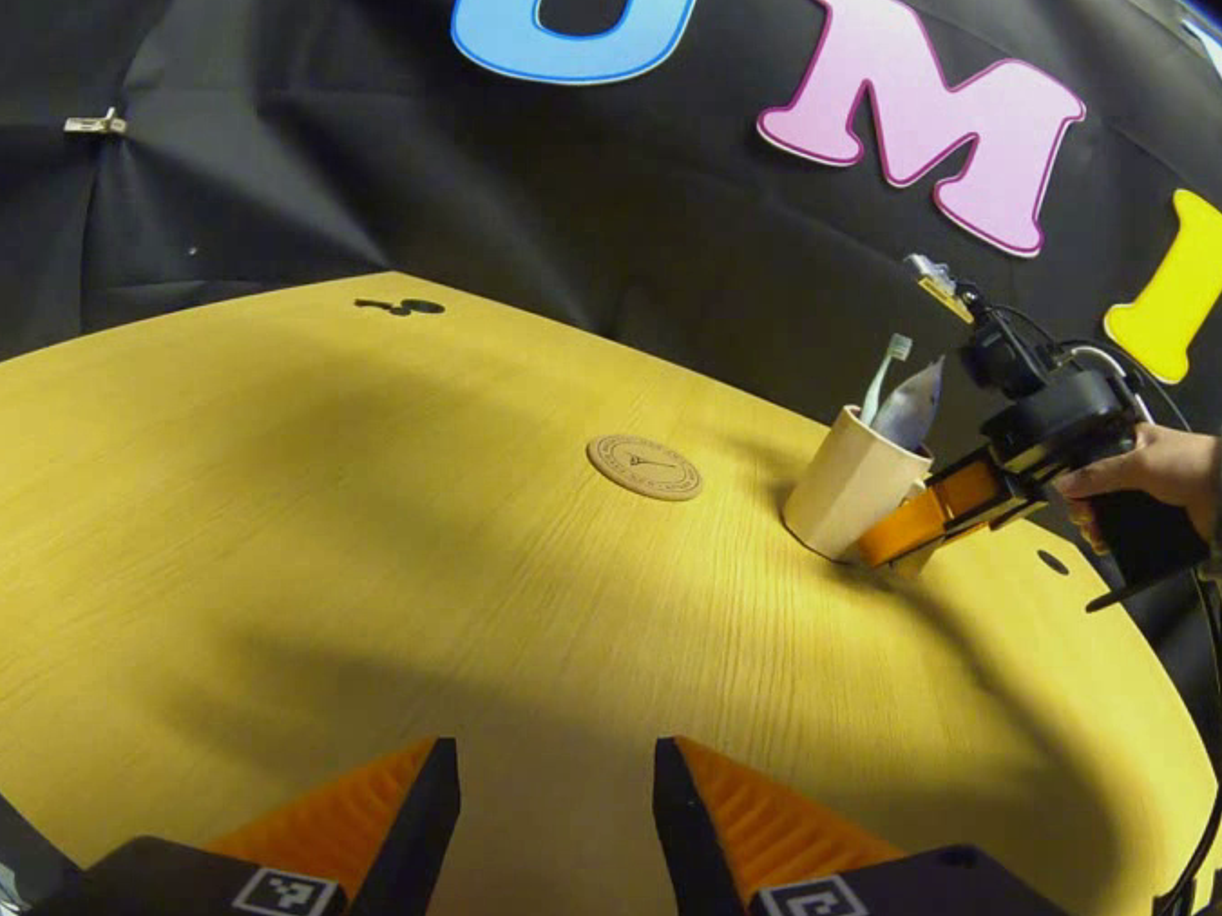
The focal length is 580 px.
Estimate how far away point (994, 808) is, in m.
0.197
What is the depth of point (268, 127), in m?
0.572
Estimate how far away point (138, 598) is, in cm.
18.8
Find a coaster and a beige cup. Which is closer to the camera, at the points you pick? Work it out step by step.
Coaster: at (638, 462), depth ≈ 43.6 cm
Beige cup: at (864, 475), depth ≈ 34.6 cm
Comparison: 34.6 < 43.6
Closer: beige cup
